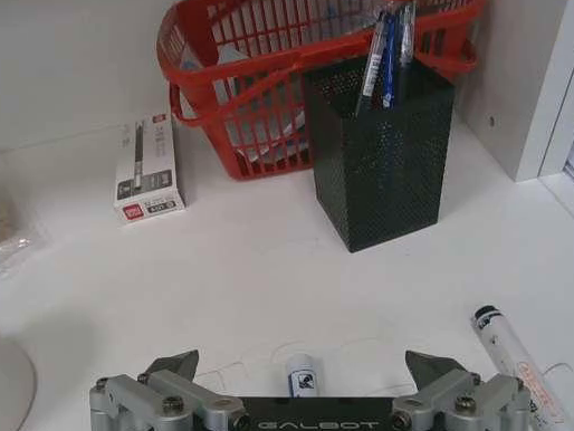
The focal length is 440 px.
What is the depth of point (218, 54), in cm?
44.9
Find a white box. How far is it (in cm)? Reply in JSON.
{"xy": [146, 189], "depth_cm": 37.8}
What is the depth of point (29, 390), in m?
0.280
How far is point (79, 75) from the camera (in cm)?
46.7
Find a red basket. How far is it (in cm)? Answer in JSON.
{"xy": [236, 46], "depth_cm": 45.4}
